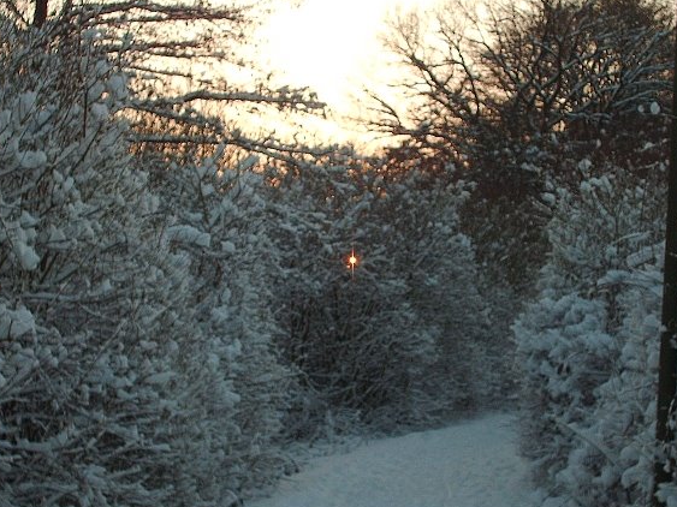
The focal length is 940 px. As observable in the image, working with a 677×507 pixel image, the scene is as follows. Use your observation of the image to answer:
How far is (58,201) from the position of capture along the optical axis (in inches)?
296

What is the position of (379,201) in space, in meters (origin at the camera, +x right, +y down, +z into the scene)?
(1.08, -1.39, 25.11)

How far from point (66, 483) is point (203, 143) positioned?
870 cm

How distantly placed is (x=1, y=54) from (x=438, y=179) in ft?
66.4

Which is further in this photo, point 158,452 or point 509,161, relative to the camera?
point 509,161

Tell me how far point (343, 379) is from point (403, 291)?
8.80 feet

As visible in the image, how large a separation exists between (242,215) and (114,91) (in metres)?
6.11

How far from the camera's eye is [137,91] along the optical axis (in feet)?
39.1

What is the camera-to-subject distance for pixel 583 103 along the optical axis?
29424 millimetres

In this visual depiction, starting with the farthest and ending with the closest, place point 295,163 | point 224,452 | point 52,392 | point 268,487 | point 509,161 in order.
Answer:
point 509,161 → point 295,163 → point 268,487 → point 224,452 → point 52,392

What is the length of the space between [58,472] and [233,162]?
9.39 metres

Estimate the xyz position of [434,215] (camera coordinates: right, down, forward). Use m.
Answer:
(2.59, -1.02, 25.64)

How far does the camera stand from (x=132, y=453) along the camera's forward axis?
835 centimetres

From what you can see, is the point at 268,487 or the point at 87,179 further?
the point at 268,487

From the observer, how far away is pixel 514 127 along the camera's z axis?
30103 mm

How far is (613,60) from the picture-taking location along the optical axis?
2911cm

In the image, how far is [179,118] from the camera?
14699 millimetres

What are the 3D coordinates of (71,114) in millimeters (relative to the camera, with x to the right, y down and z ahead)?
(-2303, -1197, 8072)

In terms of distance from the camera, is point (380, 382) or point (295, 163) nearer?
point (295, 163)

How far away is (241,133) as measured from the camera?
613 inches

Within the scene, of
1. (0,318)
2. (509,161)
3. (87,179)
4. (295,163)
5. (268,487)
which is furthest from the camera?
(509,161)

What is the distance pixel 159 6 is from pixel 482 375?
16.2m

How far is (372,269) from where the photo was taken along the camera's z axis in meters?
23.5
